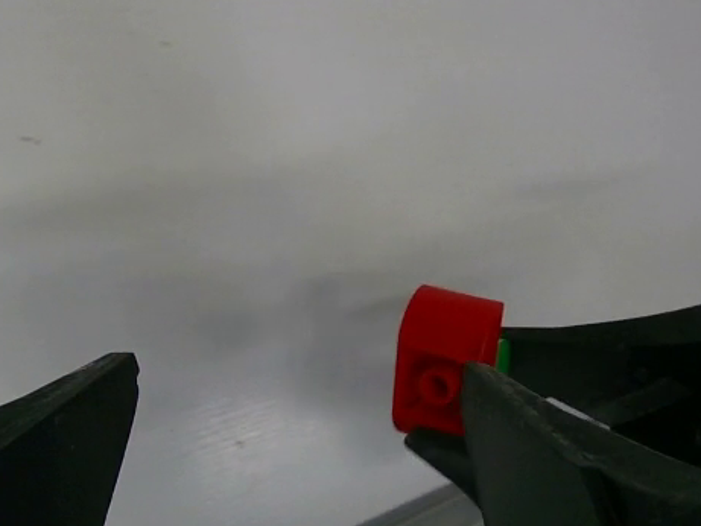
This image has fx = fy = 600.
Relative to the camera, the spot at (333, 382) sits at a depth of 34.3 centimeters.
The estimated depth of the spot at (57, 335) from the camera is 25.8 centimeters.
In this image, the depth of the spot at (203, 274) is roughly 29.6 centimeters.
